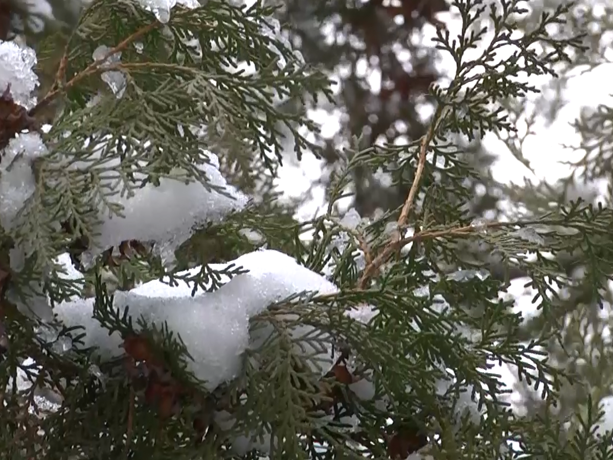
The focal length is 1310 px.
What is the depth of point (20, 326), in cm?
52.2
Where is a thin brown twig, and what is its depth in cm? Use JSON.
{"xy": [404, 211], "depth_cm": 58.9}
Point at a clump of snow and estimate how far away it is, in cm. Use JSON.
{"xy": [202, 312], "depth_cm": 52.8}
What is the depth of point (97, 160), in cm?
50.5
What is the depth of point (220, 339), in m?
0.520
